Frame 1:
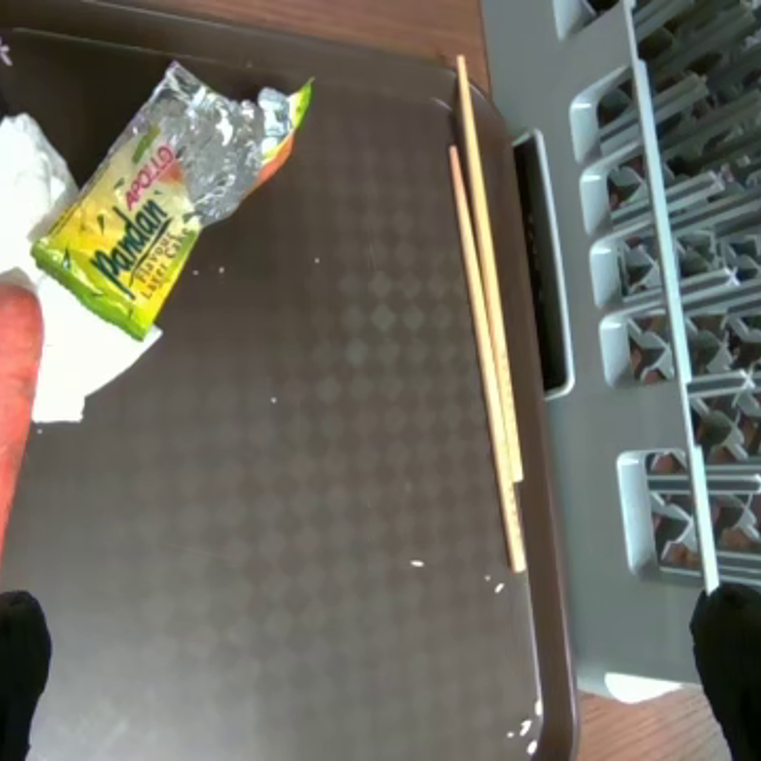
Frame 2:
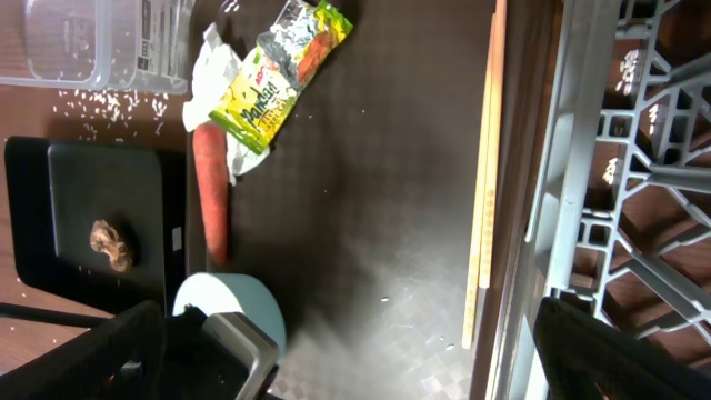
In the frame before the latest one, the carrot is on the left.
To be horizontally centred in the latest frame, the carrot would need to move right.
